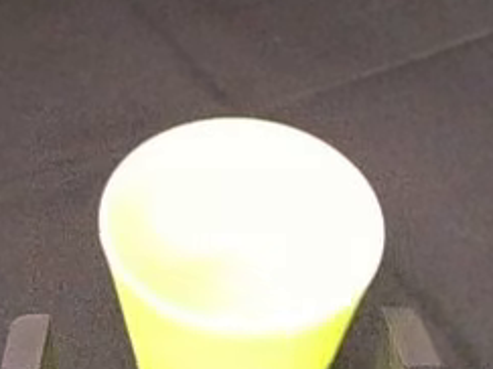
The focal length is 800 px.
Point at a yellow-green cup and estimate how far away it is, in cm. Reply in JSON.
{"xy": [244, 234], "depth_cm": 20.7}
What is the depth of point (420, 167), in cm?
30.8
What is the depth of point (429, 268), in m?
0.271
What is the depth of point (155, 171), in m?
0.197
